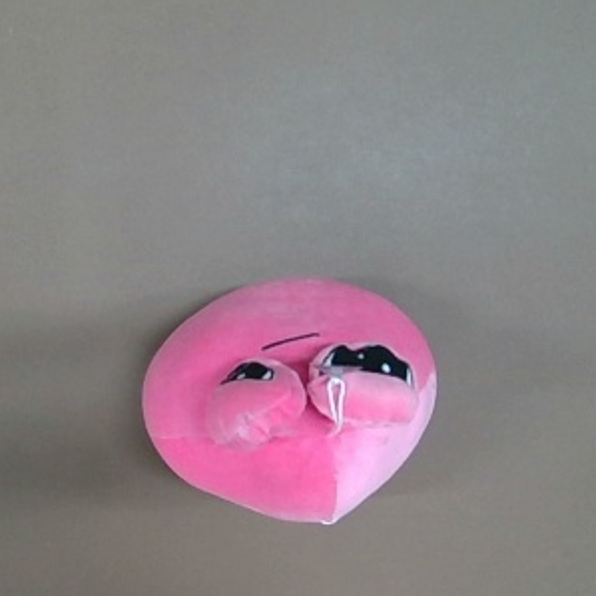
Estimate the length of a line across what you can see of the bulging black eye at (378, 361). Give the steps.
Real span: about 4.1 cm
Edge pixels: (331, 352), (409, 367)
Span in pixels = sqrt((409 - 331)^2 + (367 - 352)^2) = 79 px
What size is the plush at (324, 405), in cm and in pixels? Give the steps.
Real span: about 16.5 cm
Edge pixels: (163, 344), (417, 441)
Span in pixels = sqrt((417 - 163)^2 + (441 - 344)^2) = 272 px
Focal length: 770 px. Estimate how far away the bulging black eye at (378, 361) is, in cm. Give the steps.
Depth = focal length * real span / span in pixels = 770 * 4.1 / 79 = 40.0 cm
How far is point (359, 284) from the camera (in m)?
0.55
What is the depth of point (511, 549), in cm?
58.6
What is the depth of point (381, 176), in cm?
54.0
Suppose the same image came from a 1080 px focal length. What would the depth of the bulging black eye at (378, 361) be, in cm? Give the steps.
Depth = focal length * real span / span in pixels = 1080 * 4.1 / 79 = 56.1 cm
